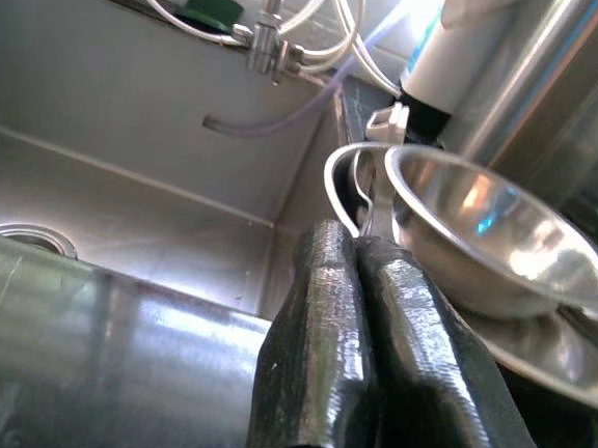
The real-world distance between the surface at (361, 257) and the surface at (380, 225) is approximately 10 centimetres.
The surface at (380, 225) lies at roughly 18 centimetres from the camera.
Relative to the camera, the surface at (137, 148) sits at a depth of 58 centimetres.
The depth of the surface at (361, 257) is 8 centimetres.
